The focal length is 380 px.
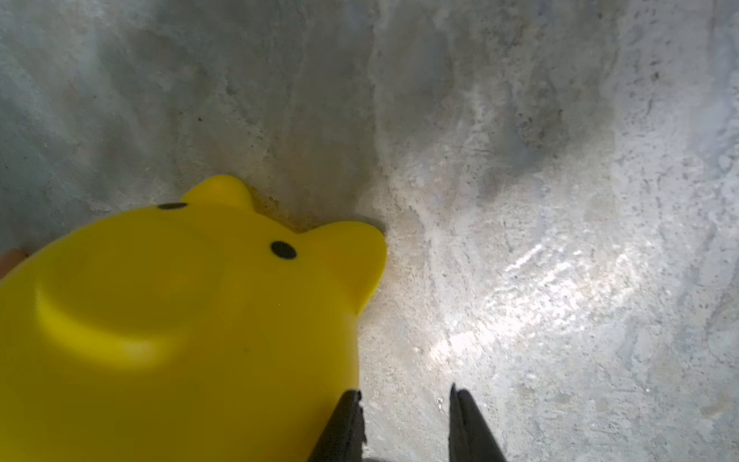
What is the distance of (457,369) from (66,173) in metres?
0.207

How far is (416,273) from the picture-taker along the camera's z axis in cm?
14.5

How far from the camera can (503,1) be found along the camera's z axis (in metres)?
0.101

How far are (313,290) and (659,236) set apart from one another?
10.4 centimetres

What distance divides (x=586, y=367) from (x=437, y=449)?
0.079 metres

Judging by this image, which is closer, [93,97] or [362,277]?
[362,277]

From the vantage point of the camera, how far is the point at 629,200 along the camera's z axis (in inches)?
4.28

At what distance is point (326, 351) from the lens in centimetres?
10.5

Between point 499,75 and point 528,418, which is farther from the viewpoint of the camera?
point 528,418

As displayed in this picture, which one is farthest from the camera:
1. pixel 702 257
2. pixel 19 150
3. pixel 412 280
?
pixel 19 150

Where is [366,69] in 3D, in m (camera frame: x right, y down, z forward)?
(0.000, -0.050, 0.124)

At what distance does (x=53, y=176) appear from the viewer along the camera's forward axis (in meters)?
0.204

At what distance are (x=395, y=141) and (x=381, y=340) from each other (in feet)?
0.260

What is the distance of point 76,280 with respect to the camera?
91mm

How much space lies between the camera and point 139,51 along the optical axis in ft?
0.514

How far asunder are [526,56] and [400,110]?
42mm

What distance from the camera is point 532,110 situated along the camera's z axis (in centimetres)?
10.9

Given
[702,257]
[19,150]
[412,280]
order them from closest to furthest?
1. [702,257]
2. [412,280]
3. [19,150]

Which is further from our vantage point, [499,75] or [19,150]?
[19,150]

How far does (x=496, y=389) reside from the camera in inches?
6.04

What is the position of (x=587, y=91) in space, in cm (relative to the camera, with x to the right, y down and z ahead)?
(6.2, -3.7, 10.2)

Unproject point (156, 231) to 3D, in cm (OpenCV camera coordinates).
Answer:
(-5.4, 0.0, 10.4)

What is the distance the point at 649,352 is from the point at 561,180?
0.063 meters
